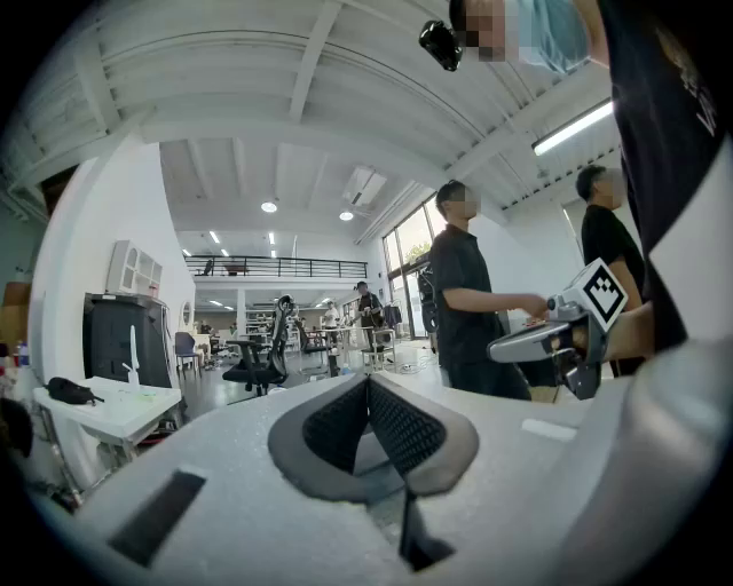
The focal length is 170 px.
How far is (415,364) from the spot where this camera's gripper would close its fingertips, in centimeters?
307.1

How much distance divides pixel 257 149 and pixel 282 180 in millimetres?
1404

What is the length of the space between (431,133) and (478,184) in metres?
1.299

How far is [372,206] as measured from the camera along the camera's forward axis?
6.731 m

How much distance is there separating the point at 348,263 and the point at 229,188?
18.906ft

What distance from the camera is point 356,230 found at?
26.867ft

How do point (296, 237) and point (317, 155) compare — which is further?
point (296, 237)

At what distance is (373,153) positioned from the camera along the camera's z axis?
4.679 feet

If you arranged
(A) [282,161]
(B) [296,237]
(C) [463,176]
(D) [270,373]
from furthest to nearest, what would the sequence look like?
(B) [296,237] → (A) [282,161] → (C) [463,176] → (D) [270,373]

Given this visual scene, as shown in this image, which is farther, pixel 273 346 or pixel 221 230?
pixel 221 230

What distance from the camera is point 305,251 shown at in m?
7.179

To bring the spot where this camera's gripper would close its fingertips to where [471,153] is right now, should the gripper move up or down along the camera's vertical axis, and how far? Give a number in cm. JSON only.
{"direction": "up", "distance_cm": 167.6}

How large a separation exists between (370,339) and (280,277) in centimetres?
483.3

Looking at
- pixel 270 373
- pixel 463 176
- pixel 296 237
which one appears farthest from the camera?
pixel 296 237

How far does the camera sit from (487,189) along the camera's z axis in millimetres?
2259

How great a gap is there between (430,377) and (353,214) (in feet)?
21.486

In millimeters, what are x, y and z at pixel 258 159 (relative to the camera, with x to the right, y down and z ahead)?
(-3464, -4172, 4256)

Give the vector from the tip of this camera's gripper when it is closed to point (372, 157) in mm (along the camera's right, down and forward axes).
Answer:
(58, -1358, 1359)

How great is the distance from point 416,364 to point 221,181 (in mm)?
8113

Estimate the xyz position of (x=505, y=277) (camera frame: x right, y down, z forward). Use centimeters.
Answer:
(280.9, -23.1, 293.3)

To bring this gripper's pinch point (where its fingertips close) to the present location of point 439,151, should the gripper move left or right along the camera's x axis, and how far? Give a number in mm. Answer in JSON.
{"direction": "right", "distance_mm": 854}

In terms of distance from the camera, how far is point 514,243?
2729mm

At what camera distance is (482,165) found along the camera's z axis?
5.841 ft

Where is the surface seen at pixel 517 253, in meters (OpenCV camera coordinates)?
(2.941, -0.694, 2.710)

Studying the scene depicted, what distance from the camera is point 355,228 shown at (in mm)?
8174

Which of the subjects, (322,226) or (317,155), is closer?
(317,155)

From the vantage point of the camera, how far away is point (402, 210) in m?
5.868
